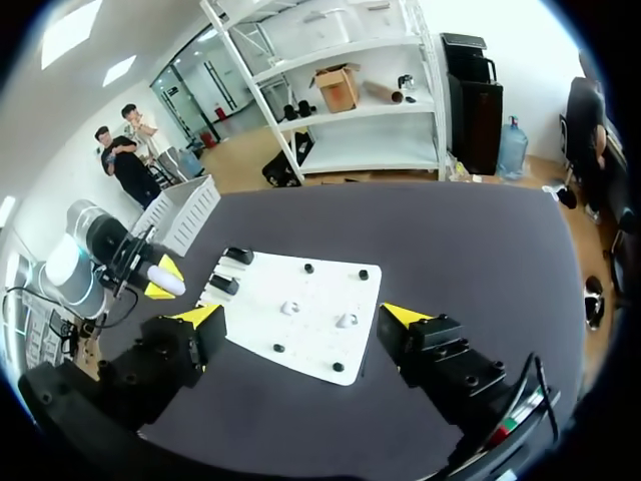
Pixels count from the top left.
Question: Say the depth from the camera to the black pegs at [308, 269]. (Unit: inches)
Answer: Around 12.0 in.

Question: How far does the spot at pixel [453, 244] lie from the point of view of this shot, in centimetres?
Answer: Maybe 25.1 cm.

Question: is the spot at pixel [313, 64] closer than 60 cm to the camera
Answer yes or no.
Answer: no

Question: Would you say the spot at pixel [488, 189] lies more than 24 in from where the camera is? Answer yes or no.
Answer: no

